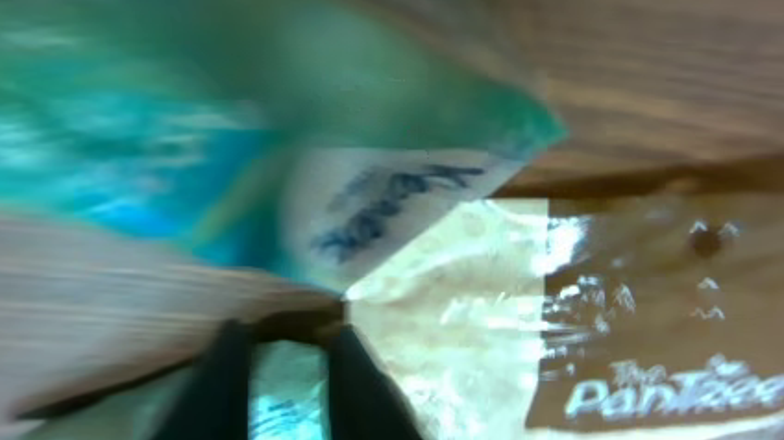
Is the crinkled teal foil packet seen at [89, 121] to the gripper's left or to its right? The crinkled teal foil packet seen at [89, 121]? left.
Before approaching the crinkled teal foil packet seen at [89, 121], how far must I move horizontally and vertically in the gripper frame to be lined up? You'd move 34 mm left and 34 mm up.
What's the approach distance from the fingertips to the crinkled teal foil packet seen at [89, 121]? Approx. 15 mm.
